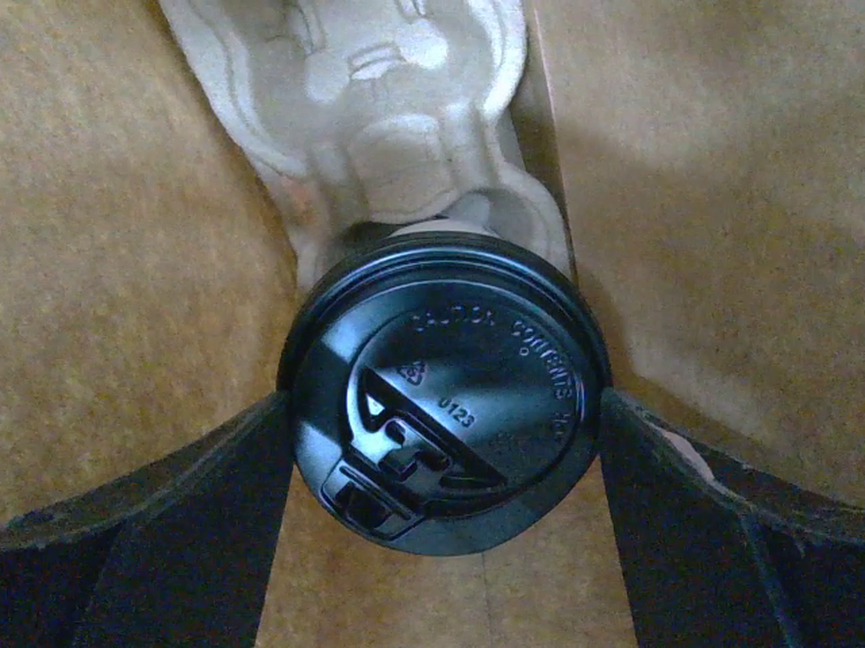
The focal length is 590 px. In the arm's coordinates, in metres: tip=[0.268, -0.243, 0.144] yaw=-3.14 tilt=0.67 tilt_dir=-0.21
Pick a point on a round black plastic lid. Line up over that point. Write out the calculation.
Round black plastic lid: at (446, 392)
Where the gripper would land: (446, 398)
Gap right in the picture: about 0.005 m
Gap up in the picture: about 0.011 m
Picture right, in the arm's axes = (cos(yaw), sin(yaw)) = (cos(-3.14), sin(-3.14)) = (-1.000, -0.002)
Picture up, in the arm's axes = (-sin(yaw), cos(yaw)) = (0.002, -1.000)
Move = gap right * picture right + gap up * picture up = 0.005 * (-1.000, -0.002) + 0.011 * (0.002, -1.000) = (-0.005, -0.011) m
New position = tip + move = (0.268, -0.243) + (-0.005, -0.011) = (0.263, -0.254) m
Distance to move = sqrt((-0.005)^2 + (-0.011)^2) = 0.012 m
Lined up to begin with (within 0.02 m)? 0.012 < 0.02, so yes
